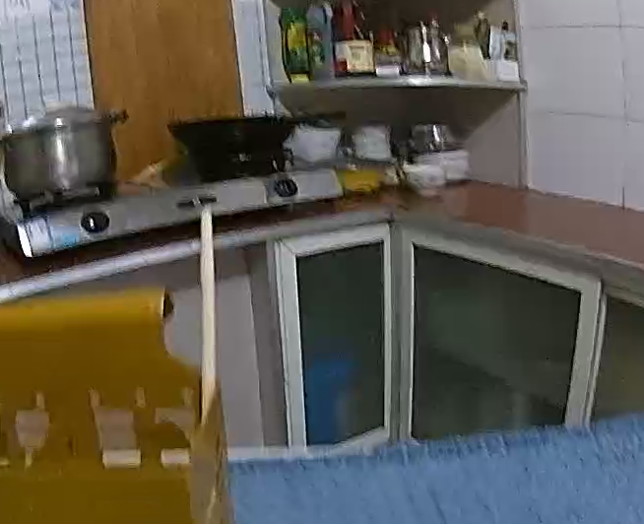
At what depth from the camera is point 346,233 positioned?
1.33 metres

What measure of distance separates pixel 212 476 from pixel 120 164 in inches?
57.18

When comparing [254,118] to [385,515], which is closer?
[385,515]

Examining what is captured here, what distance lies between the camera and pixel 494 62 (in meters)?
1.62

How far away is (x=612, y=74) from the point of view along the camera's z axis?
4.681 feet

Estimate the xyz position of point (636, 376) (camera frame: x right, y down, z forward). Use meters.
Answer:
(0.557, 0.170, 0.952)

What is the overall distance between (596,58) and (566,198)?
0.40 meters

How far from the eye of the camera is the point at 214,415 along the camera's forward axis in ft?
0.77

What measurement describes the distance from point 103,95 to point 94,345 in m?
1.43

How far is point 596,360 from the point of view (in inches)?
39.03

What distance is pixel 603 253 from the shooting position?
37.88 inches

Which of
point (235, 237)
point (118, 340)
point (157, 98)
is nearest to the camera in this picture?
point (118, 340)

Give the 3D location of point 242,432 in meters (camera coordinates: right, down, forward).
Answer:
(-0.183, 0.394, 1.357)

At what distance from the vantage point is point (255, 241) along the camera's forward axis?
1206mm

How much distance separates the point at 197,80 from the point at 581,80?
1050 millimetres

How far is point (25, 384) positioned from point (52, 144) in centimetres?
99.5

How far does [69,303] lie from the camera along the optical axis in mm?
257

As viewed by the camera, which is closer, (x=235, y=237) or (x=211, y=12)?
(x=235, y=237)

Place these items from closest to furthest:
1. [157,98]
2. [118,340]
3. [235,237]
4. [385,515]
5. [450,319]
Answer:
[118,340]
[385,515]
[235,237]
[450,319]
[157,98]

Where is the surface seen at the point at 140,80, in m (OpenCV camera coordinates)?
(-0.473, -0.515, 1.559)

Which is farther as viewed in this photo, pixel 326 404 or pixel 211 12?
pixel 211 12

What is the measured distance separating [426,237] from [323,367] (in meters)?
0.38

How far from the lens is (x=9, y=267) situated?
107.7cm
